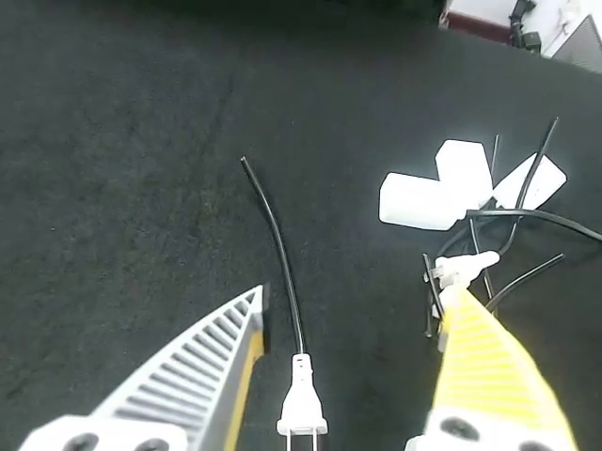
Input: Checking: how far is the loose white plug located at x=303, y=413 from my camera right now (centimeters)? Round it.
Output: 21 cm
Input: What's nearer the camera in this picture, the spot at x=466, y=158 or the spot at x=372, y=409?
Output: the spot at x=372, y=409
Input: depth check: the spot at x=458, y=88 beyond the spot at x=514, y=381? Answer yes or no.
Output: yes
Input: Less than 8 cm between the lens and the spot at x=58, y=412? Answer yes or no.
Output: no
Input: How far from the camera would you say the spot at x=123, y=209 is (centimeters)? Round it.
Output: 26 cm
Input: What's the range from the camera to the spot at x=305, y=373 (centimeters)? Round it.
Output: 22 cm
Input: Report the point-to-point distance between the spot at x=305, y=373 and the loose white plug located at x=303, y=413. Give it in centimeters. Round it.
Output: 2 cm
